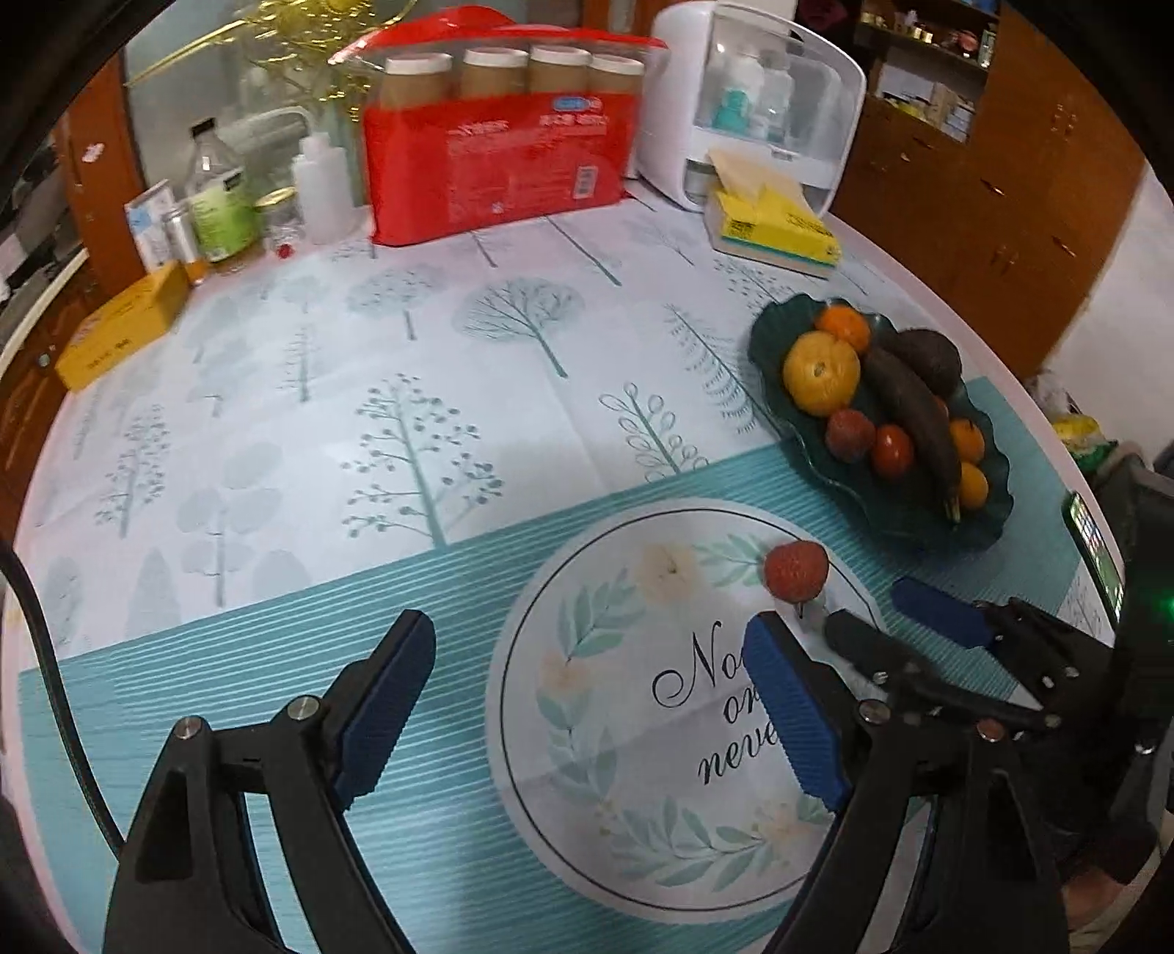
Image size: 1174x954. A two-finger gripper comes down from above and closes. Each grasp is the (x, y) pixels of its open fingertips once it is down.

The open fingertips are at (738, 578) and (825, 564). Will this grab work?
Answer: Yes

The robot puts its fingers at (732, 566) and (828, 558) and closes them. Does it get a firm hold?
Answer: Yes

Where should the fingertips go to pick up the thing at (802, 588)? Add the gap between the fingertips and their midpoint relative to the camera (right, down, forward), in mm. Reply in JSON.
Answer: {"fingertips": [[732, 575], [833, 578]], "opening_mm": 57, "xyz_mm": [96, 38, 198]}

